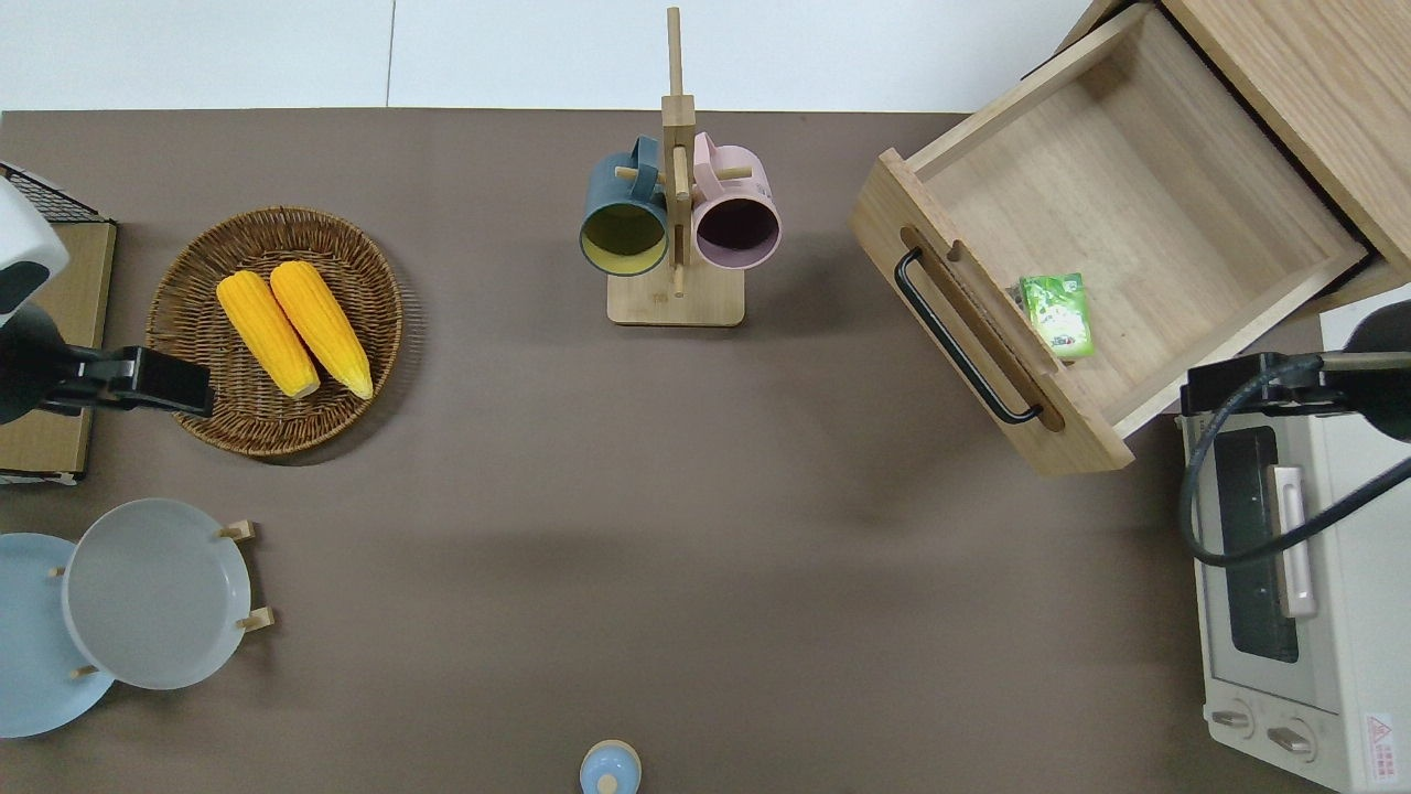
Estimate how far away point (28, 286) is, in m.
0.358
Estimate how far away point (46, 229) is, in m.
0.359
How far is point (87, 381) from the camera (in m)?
0.430
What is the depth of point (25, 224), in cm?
35.2
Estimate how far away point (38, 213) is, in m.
0.361
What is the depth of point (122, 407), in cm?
46.1
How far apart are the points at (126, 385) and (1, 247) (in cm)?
10.3
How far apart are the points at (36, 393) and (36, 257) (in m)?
0.094
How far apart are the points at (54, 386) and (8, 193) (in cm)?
10.9
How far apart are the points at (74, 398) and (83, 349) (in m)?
0.030
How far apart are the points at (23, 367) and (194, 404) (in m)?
0.089
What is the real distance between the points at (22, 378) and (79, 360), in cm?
3.6
